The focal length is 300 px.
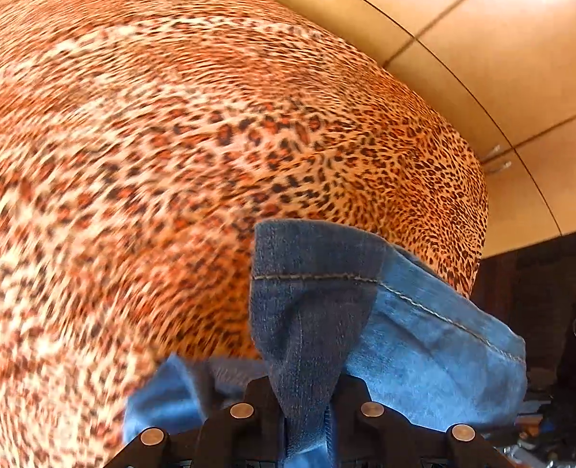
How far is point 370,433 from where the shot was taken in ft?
0.20

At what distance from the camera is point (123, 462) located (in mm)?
44

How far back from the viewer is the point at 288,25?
12.44 inches

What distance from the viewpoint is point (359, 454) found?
55mm

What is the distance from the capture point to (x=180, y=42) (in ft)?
0.79

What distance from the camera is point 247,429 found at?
6.4 centimetres

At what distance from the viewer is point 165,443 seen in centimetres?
5.3
